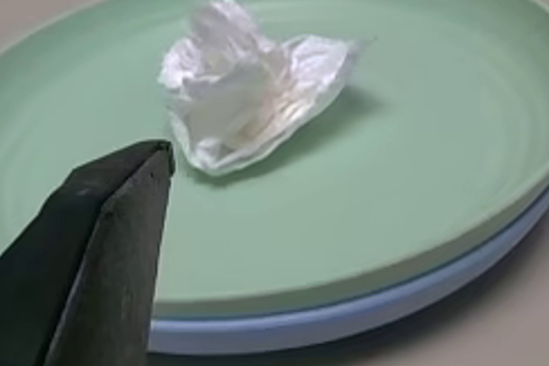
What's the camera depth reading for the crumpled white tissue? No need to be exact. 25cm
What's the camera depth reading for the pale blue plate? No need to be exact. 19cm
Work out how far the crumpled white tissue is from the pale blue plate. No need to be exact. 8cm
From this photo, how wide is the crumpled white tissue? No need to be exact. 5cm
